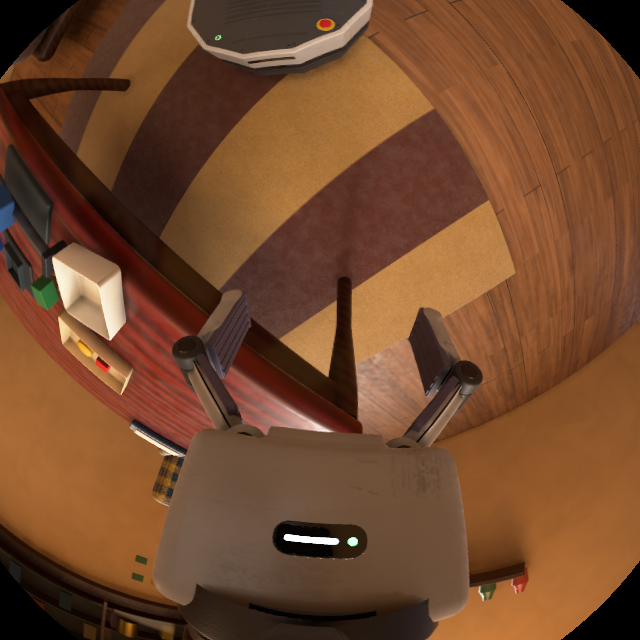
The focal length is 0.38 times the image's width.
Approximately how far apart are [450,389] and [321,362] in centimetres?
139.9

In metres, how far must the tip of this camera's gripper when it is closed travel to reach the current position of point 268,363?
0.318

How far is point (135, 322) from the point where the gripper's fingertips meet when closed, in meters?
0.365

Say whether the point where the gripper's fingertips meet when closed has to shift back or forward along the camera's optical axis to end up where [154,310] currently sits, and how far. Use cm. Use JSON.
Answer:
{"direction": "forward", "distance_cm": 16.6}

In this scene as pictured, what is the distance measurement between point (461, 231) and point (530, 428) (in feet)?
6.891

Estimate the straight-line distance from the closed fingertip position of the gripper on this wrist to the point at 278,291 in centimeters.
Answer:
105.3

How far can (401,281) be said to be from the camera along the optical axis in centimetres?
106.1

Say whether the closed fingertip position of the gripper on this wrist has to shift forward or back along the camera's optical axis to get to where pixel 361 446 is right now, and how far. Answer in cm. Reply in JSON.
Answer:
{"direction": "back", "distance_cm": 8.0}

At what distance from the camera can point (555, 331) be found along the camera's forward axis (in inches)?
44.97

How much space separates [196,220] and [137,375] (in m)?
0.785

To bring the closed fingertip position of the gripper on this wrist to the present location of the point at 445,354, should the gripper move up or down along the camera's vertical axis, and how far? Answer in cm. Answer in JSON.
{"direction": "down", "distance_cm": 1.8}

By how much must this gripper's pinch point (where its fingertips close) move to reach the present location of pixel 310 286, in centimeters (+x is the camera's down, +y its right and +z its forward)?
(-15.4, -5.1, 98.9)

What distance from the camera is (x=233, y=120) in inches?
26.01

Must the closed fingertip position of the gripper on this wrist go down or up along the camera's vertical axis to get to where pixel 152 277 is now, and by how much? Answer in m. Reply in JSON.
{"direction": "up", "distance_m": 0.064}

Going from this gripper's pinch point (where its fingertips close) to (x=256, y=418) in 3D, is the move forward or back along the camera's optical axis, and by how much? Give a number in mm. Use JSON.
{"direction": "forward", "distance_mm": 331}

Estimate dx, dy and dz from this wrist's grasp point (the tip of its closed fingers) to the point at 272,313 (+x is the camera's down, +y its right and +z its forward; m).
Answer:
(-0.031, -0.256, 1.114)

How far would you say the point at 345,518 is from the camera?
3.8 centimetres

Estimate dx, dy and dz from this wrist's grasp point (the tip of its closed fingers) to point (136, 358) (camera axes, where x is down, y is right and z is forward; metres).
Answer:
(0.081, -0.381, 0.254)

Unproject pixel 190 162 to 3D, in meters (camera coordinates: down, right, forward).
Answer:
(-0.666, -0.548, 0.766)

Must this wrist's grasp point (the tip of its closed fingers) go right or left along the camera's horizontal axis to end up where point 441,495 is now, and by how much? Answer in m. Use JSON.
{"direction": "right", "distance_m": 0.021}
